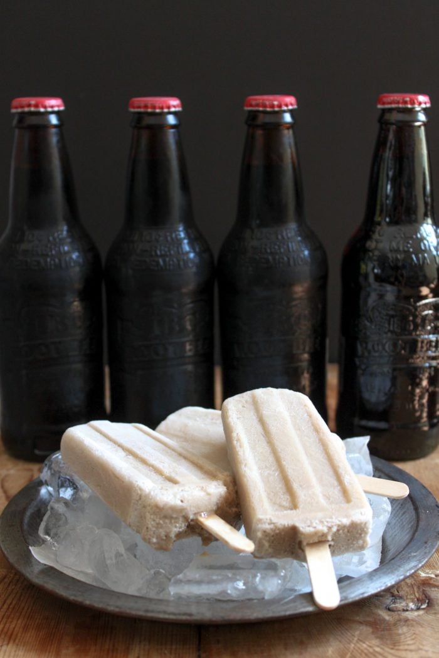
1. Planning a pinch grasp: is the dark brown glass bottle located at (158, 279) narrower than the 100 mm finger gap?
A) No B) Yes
B
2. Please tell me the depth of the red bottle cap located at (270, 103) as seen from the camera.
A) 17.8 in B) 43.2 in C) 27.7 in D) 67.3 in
C
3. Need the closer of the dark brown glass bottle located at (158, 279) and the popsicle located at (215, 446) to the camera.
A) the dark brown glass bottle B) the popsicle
B
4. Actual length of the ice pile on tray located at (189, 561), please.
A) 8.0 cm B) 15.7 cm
B
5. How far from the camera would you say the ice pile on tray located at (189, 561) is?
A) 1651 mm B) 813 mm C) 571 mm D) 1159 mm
C
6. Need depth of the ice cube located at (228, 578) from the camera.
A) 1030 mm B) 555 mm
B
